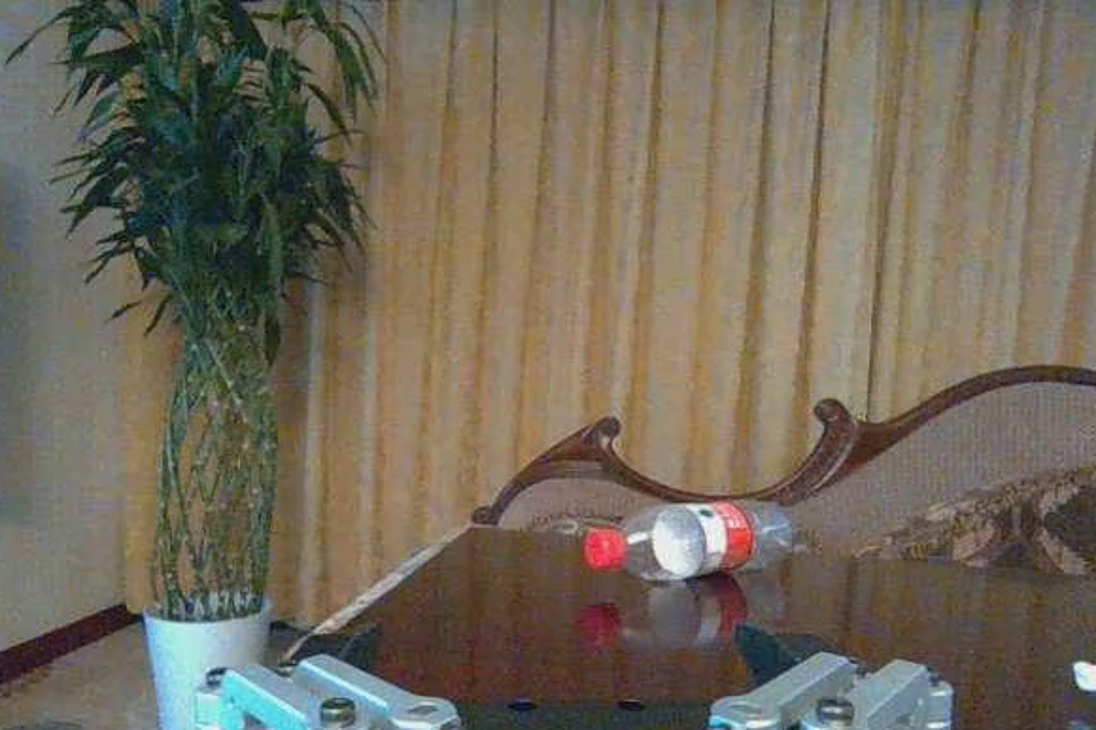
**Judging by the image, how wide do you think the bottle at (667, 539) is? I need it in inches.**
2.4 in

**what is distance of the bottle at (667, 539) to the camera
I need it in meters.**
0.628 m

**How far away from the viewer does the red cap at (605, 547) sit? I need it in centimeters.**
58.3 cm

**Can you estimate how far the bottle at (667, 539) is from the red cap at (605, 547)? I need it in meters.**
0.073 m

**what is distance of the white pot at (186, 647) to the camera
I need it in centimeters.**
188.1 cm

